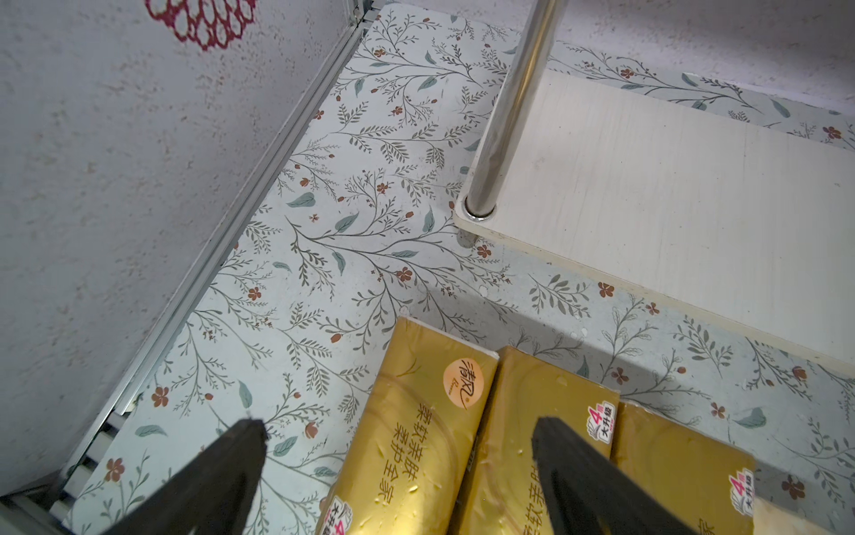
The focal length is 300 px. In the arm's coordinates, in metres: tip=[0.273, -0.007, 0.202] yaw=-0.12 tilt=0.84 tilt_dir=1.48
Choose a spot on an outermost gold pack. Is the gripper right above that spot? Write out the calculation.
Outermost gold pack: pixel (393, 493)
Spot straight below the gripper: (412, 410)
Gap right in the image ~ -0.012 m
Gap up in the image ~ -0.045 m
Image right, in the arm's axes = (cos(yaw), sin(yaw)) = (cos(-0.12), sin(-0.12)) = (0.993, -0.120)
Image up, in the arm's axes = (-sin(yaw), cos(yaw)) = (0.120, 0.993)
Move = gap right * image right + gap up * image up = -0.012 * (0.993, -0.120) + (-0.045) * (0.120, 0.993) = (-0.017, -0.043) m
Target = tip + move = (0.273, -0.007) + (-0.017, -0.043) = (0.256, -0.050) m
Distance to move = sqrt((-0.017)**2 + (-0.043)**2) = 0.046 m
Lined up (within 0.02 m)? 0.046 >= 0.02, so no
